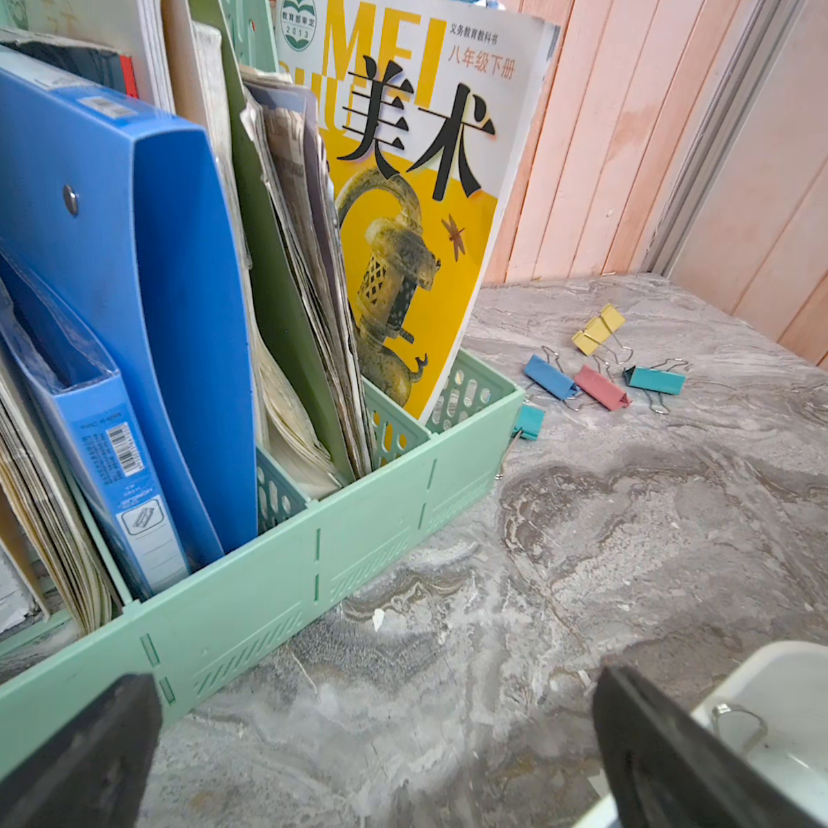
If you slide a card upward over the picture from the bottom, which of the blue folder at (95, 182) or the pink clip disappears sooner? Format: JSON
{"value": "the pink clip"}
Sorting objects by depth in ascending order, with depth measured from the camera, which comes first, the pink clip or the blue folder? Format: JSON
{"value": "the blue folder"}
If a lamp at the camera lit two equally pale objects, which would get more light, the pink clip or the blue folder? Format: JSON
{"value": "the blue folder"}
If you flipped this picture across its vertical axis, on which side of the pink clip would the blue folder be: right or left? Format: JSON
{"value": "right"}
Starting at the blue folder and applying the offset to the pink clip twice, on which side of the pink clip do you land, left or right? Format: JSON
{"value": "right"}
